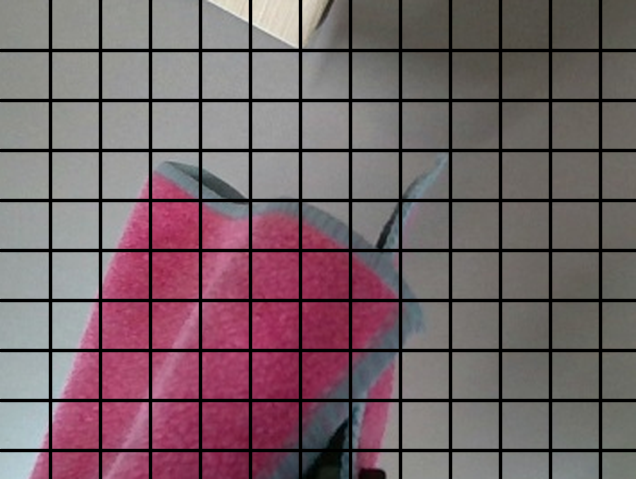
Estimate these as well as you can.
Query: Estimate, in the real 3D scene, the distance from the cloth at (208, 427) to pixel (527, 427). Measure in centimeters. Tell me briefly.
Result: It comes to 45.0 centimetres.
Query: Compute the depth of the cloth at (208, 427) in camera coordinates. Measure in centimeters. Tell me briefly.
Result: About 14.5 centimetres from the camera.
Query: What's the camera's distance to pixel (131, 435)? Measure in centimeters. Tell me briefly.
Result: I'd say 15.6 centimetres.
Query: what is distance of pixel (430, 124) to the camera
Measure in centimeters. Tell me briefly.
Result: Around 37.6 centimetres.
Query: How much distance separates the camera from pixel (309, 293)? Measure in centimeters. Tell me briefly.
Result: I'd say 15.4 centimetres.
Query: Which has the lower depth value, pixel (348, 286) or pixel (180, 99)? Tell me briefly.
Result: Pixel (348, 286) is closer.
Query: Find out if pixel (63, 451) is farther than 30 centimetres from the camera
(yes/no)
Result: No.
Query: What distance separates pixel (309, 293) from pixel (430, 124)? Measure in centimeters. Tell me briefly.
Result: About 24.3 centimetres apart.
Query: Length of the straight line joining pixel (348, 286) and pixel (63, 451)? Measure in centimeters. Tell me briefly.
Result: approx 9.2 centimetres
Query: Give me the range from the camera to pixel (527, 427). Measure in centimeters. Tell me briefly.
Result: Maybe 53.7 centimetres.
